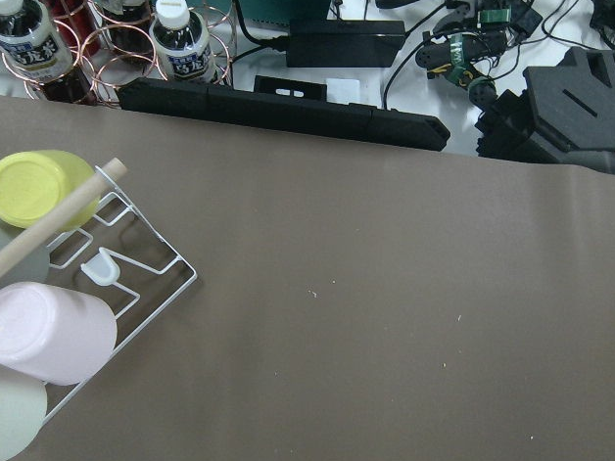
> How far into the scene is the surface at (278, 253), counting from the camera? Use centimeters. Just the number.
50.5
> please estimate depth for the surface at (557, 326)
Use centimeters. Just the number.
52.0
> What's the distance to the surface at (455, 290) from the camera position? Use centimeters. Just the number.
51.7
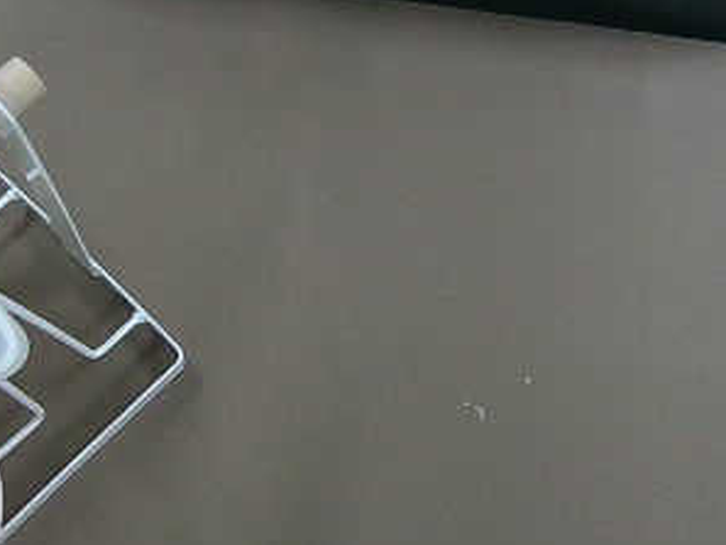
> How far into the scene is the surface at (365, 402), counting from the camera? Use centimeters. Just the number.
48.8
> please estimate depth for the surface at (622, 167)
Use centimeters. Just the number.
52.9
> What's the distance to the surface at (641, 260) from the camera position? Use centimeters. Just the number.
51.8
